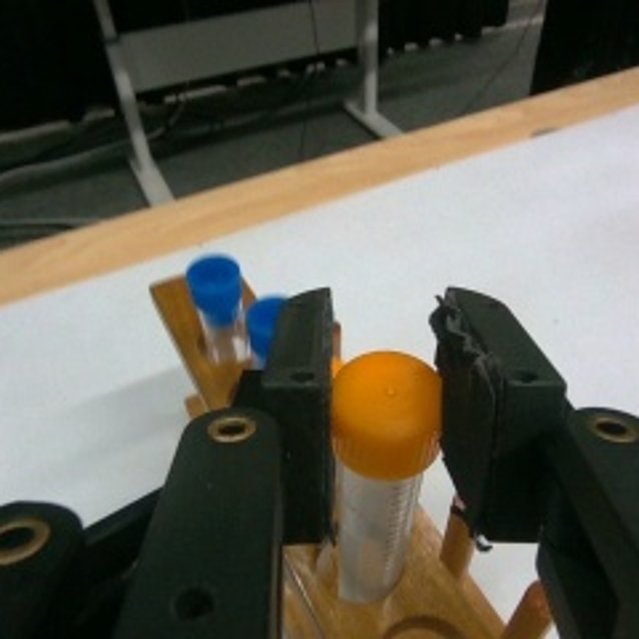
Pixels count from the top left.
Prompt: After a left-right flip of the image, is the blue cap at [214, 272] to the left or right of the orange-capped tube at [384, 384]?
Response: right

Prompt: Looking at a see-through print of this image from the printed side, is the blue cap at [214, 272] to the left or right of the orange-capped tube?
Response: left

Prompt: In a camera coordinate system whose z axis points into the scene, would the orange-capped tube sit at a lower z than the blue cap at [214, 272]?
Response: yes

